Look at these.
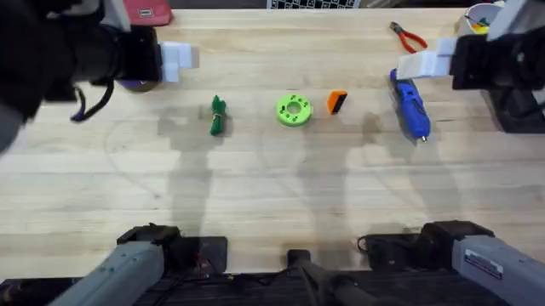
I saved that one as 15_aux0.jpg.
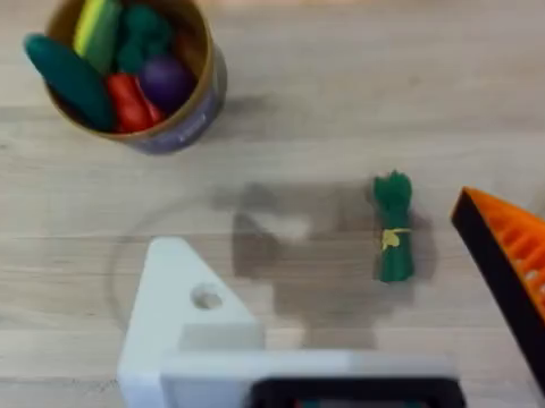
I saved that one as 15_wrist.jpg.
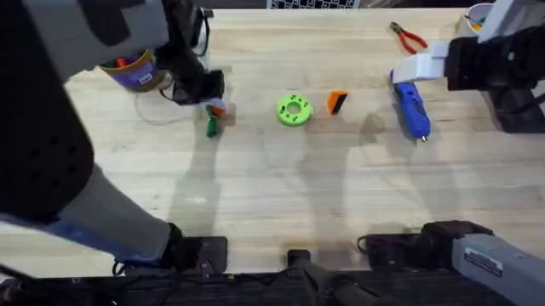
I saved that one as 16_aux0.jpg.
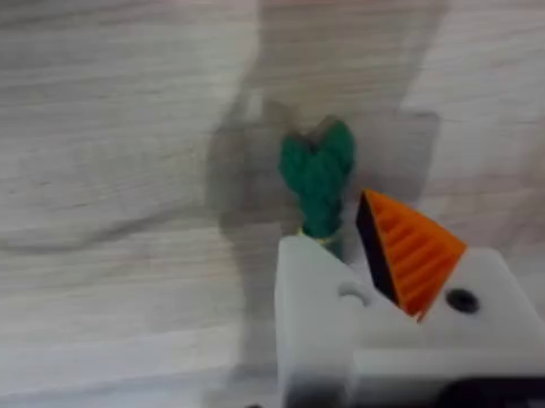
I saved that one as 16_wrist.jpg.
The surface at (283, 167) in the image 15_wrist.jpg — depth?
16.8 inches
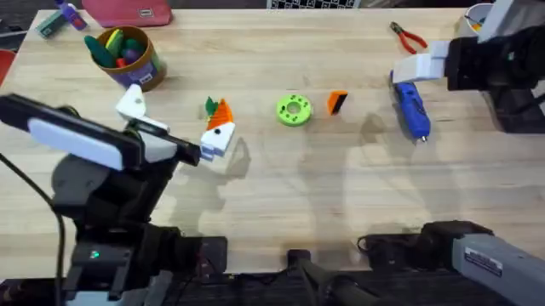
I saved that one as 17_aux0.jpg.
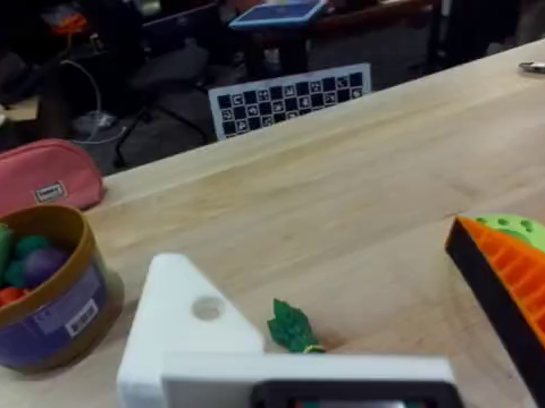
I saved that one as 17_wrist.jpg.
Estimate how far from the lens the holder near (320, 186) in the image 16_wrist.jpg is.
8.1 inches
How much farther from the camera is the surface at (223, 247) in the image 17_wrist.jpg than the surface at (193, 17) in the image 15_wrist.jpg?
3.1 inches
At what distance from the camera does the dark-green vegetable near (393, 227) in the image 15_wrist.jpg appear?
15.4 inches
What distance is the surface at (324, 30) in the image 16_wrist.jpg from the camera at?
6.8 inches
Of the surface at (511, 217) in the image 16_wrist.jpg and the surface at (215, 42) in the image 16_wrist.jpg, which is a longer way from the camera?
the surface at (511, 217) in the image 16_wrist.jpg
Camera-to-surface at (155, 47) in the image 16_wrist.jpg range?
6.6 inches
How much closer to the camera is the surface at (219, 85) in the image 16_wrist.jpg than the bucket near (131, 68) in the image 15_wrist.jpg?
8.3 inches
